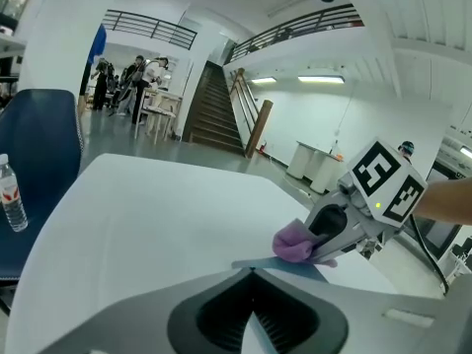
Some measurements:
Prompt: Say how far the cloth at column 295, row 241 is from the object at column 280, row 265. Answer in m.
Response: 0.046

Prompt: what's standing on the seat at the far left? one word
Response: Bottle

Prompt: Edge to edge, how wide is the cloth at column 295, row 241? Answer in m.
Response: 0.060

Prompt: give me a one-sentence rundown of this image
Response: A fisheye view over a white table where a second gripper with black-and-white markers holds something purple, with a staircase and a group of people in the background.

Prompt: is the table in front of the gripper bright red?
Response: No, the table is white.

